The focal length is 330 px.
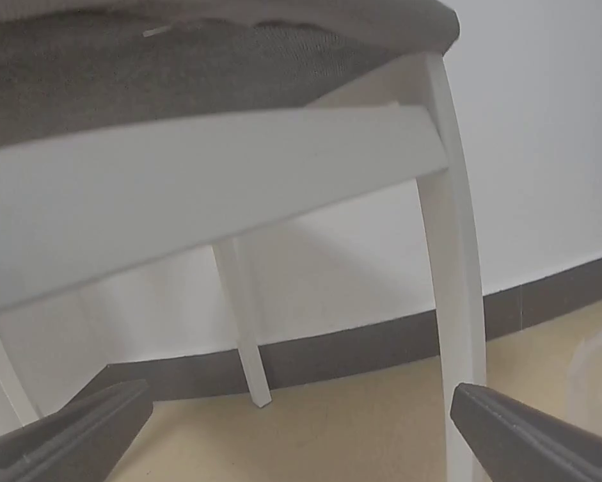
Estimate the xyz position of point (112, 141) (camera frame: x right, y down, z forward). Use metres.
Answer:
(-0.050, -0.026, 0.078)

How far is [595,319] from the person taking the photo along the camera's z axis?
485 mm

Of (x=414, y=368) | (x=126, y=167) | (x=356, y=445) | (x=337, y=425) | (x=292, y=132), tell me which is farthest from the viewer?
(x=414, y=368)

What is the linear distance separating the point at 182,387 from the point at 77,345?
0.212m

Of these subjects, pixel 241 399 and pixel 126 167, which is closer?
pixel 126 167

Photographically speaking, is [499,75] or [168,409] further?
[168,409]

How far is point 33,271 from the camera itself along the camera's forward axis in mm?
65

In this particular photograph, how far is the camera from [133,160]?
0.265ft

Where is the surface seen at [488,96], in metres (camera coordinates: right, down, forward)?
(0.309, -0.235, 0.470)

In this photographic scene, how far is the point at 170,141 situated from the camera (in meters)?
0.087

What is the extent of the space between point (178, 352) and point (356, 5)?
60.9 centimetres

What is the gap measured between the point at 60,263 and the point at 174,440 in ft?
1.780

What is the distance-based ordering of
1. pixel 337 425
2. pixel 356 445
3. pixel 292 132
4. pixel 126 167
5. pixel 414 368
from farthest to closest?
pixel 414 368 → pixel 337 425 → pixel 356 445 → pixel 292 132 → pixel 126 167

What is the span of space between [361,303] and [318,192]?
45.6 centimetres

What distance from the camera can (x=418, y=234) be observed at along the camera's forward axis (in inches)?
20.72

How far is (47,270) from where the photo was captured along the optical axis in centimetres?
6.7

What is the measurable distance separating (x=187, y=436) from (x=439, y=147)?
55.6 centimetres

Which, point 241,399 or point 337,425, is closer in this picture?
point 337,425

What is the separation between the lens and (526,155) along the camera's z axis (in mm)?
487

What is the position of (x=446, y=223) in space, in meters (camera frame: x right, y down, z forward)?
(0.088, -0.010, 0.191)

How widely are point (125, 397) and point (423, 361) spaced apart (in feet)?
1.860

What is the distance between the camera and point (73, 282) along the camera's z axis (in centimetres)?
7.1

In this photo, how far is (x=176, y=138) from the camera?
88 millimetres
